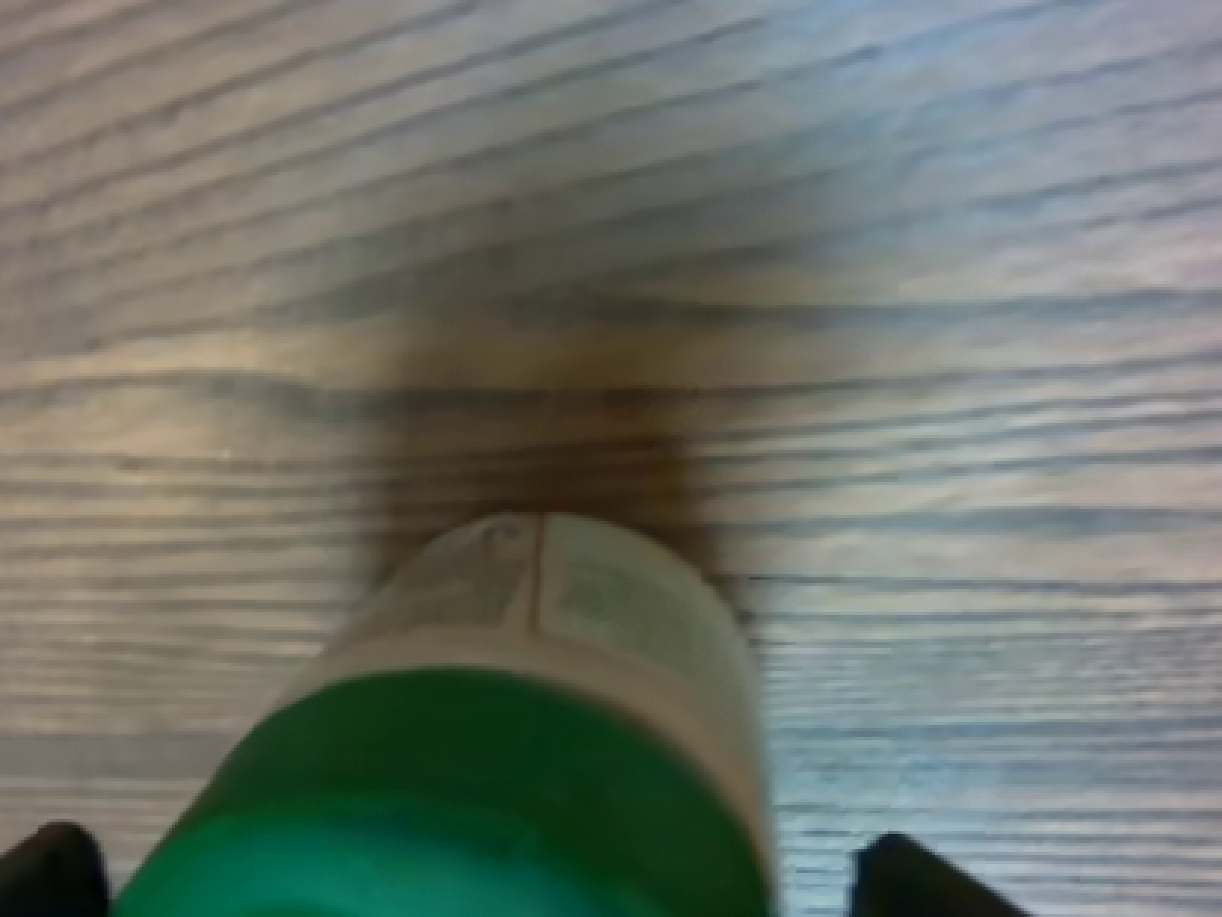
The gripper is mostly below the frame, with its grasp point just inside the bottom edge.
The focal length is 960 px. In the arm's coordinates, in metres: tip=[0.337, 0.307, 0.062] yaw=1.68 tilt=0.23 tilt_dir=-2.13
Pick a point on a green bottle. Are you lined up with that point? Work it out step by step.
Green bottle: at (483, 859)
Spot straight below the gripper: (580, 624)
Offset right in the picture: about 0.003 m
Offset up in the picture: about 0.018 m, after correcting for the viewing angle (in raw pixels, the point is below the landing spot)
Picture right, in the arm's axes = (cos(yaw), sin(yaw)) = (cos(1.68), sin(1.68)) = (-0.109, 0.994)
Picture up, in the arm's axes = (-sin(yaw), cos(yaw)) = (-0.994, -0.109)
Move = offset right * picture right + offset up * picture up = 0.003 * (-0.109, 0.994) + 0.018 * (-0.994, -0.109) = (-0.018, 0.001) m
Target = tip + move = (0.337, 0.307) + (-0.018, 0.001) = (0.319, 0.308) m
Length of the move = sqrt((-0.018)^2 + 0.001^2) = 0.018 m
Lined up (within 0.02 m)? 0.018 < 0.02, so yes
